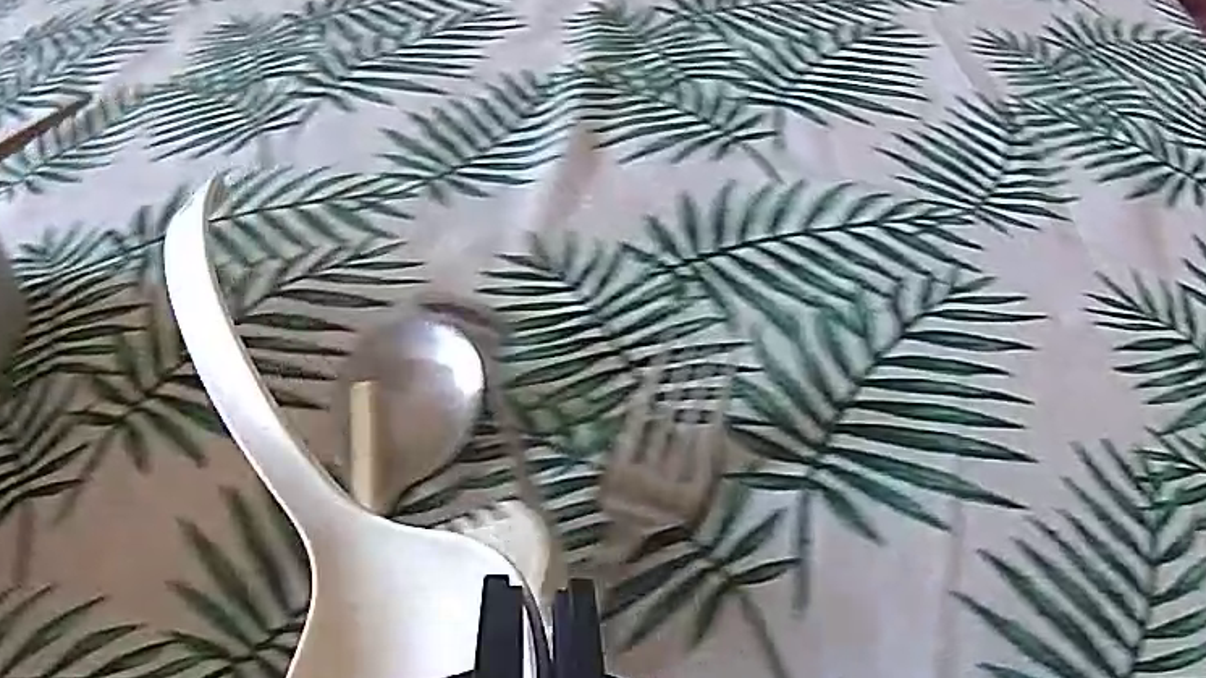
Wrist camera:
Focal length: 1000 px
Which is it in the photo: is the metal fork at (x=663, y=468) to the left or to the right of the white ladle at (x=393, y=591)? right
Can you tell me if the metal fork at (x=663, y=468) is narrow enough for a gripper that opens to 0.016 m? no
Is the white ladle at (x=393, y=591) at a larger or smaller distance from the camera than the metal fork at (x=663, y=468)? Say farther or closer. closer
